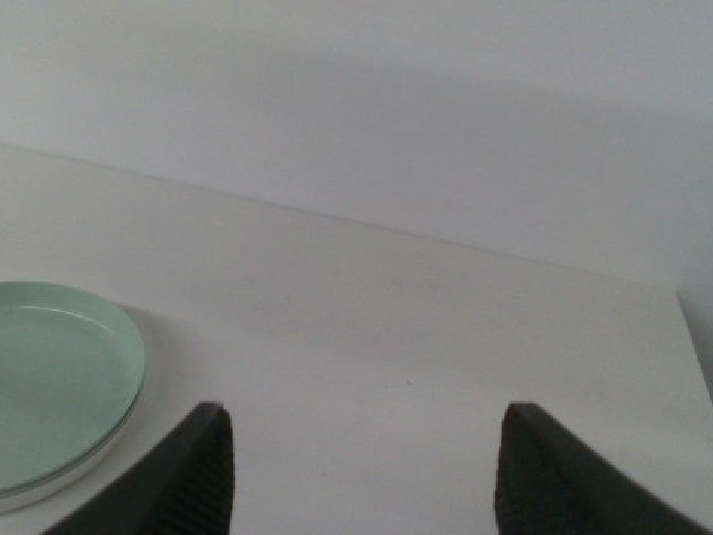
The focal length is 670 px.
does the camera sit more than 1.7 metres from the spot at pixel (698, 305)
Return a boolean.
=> False
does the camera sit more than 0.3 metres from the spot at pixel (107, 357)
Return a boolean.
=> True
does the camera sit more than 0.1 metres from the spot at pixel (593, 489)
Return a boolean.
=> False
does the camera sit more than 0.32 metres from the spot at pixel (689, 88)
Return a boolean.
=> True
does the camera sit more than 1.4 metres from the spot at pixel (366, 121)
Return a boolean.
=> False
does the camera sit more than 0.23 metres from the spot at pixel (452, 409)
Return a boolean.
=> True
